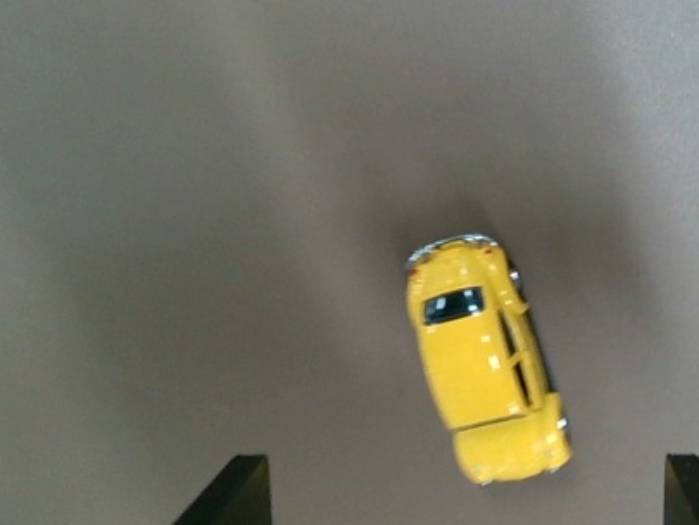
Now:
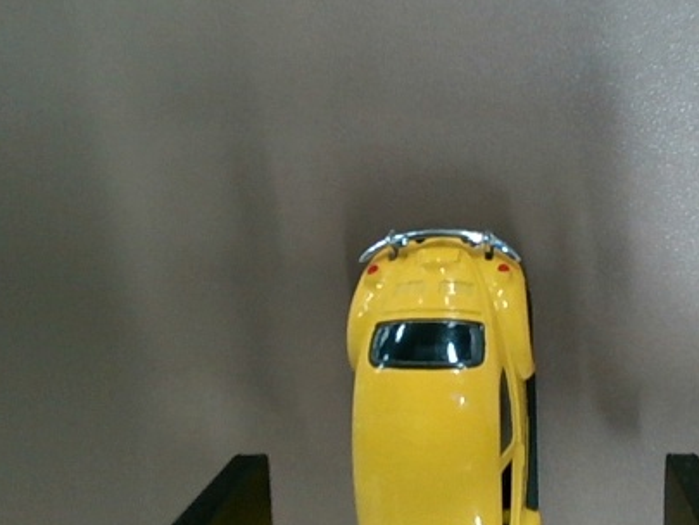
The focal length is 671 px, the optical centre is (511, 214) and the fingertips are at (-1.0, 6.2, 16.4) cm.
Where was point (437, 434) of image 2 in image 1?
[473, 355]
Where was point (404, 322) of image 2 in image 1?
[439, 296]
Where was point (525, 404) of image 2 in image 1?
[526, 327]
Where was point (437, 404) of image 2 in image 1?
[469, 338]
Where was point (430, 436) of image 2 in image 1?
[470, 357]
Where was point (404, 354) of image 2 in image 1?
[444, 314]
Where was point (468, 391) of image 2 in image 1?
[484, 327]
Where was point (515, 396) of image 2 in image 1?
[513, 323]
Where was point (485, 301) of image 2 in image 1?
[482, 273]
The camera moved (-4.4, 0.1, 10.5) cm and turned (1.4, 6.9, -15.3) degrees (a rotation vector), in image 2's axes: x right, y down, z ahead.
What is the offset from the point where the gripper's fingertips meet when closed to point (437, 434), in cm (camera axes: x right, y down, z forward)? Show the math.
In image 1: (473, 355)
Lens distortion: small
Corrected for the turn = (473, 355) rotated by (-1.4, -6.9, 15.3) degrees = (352, 348)
Shift in y = 348 − 434 = -86 px
Pixels from centre = 348 − 214 = 134 px
Depth = (focal length × move down − pixels from centre × move ahead) ÷ shift = (671 × 0.1 − 134 × 10.5) ÷ (-86) = (67.1 − 1407) ÷ (-86) = -1339.9 ÷ (-86) = 15.6 cm
Right of the camera = (x − centre x) × depth ÷ focal length = (437 − 511) × 15.6 ÷ 671 = -1.7 cm
Down from the camera = (y − centre y) × depth ÷ focal length = (434 − 214) × 15.6 ÷ 671 = 5.1 cm
Offset = (right, down, depth) − fingertips = (-1.7, 5.1, 15.6) − (-1.0, 6.2, 16.4) = (-0.7, -1.1, -0.8) cm
Between the fingers? maybe
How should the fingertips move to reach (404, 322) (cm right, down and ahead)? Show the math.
In image 1: (439, 296)
Lens distortion: small
Corrected for the turn = (439, 296) rotated by (-1.4, -6.9, 15.3) degrees = (334, 281)
Shift in x = 334 − 404 = -70 px
Pixels from centre = 334 − 511 = -177 px
Depth = (focal length × move right − pixels from centre × move ahead) ÷ shift = (671 × (-4.4) − (-177) × 10.5) ÷ (-70) = (-2952.4 − (-1858.5)) ÷ (-70) = -1093.9 ÷ (-70) = 15.6 cm
Right of the camera = (x − centre x) × depth ÷ focal length = (404 − 511) × 15.6 ÷ 671 = -2.5 cm
Down from the camera = (y − centre y) × depth ÷ focal length = (322 − 214) × 15.6 ÷ 671 = 2.5 cm
Offset = (right, down, depth) − fingertips = (-2.5, 2.5, 15.6) − (-1.0, 6.2, 16.4) = (-1.5, -3.7, -0.8) cm
Between the fingers? no
